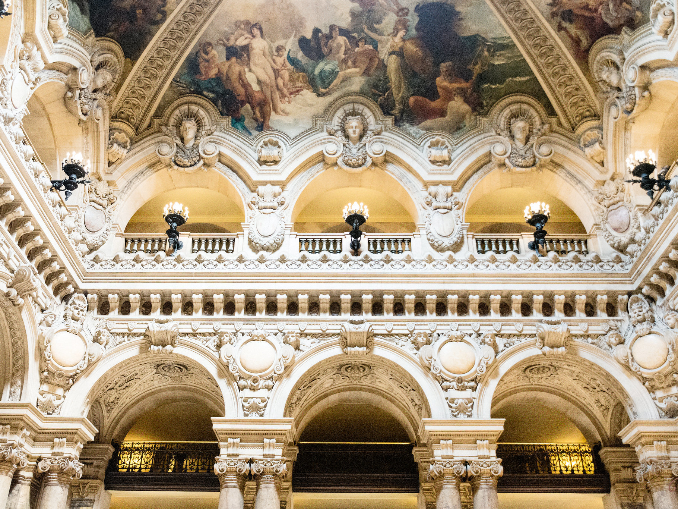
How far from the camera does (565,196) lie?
13.9m

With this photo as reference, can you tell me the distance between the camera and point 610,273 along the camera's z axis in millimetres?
11845

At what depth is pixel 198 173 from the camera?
13.9m

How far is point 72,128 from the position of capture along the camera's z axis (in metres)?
12.6

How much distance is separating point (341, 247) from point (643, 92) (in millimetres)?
6241

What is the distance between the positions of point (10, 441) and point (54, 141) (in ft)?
18.2

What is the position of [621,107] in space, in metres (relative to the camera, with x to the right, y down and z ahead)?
(5.40, -2.81, 12.75)

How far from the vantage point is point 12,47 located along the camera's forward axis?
967 cm

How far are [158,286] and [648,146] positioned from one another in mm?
9519

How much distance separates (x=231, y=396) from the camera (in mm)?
11181

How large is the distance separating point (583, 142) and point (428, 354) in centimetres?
573

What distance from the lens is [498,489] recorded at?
42.0ft

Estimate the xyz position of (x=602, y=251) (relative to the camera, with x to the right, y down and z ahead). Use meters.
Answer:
(5.01, -0.05, 12.67)

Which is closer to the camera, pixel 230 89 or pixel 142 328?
pixel 142 328

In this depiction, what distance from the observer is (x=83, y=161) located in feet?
41.9

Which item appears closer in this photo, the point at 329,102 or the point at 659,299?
the point at 659,299

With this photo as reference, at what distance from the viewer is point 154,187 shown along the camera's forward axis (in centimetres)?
1401

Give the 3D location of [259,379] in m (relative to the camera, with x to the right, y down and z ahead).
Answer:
(-1.34, 2.09, 11.20)

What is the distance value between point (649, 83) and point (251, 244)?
7890 millimetres

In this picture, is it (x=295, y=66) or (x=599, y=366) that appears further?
(x=295, y=66)

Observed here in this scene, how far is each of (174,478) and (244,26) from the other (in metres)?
9.02
